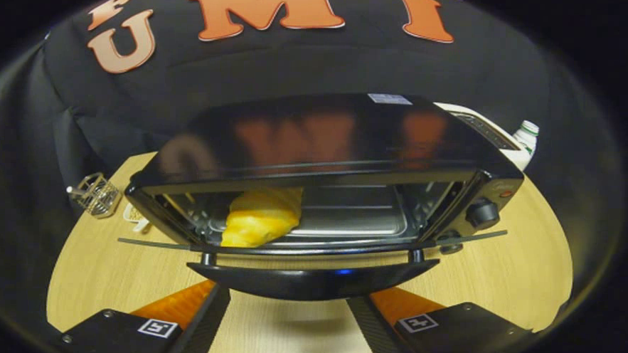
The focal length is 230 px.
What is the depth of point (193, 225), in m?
0.272
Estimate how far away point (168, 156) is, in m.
0.216
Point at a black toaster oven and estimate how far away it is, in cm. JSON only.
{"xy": [450, 186], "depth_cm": 17.5}
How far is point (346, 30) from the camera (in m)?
0.368
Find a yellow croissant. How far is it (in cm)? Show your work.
Location: (264, 217)
Endpoints: (227, 217), (299, 217)
Size in pixels = 299 - 227 = 72 px
Physical size ≈ 8.3 cm
Depth = focal length * physical size / size in pixels = 230 * 8.3 / 72 = 26.5 cm
